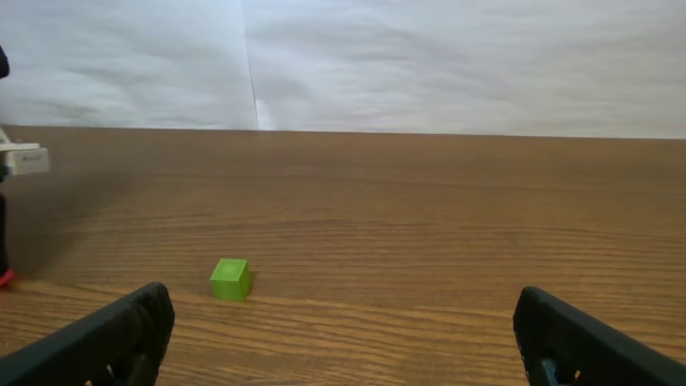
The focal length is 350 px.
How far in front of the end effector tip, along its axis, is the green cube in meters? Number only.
0.160

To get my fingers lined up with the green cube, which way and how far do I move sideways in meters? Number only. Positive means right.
-0.099

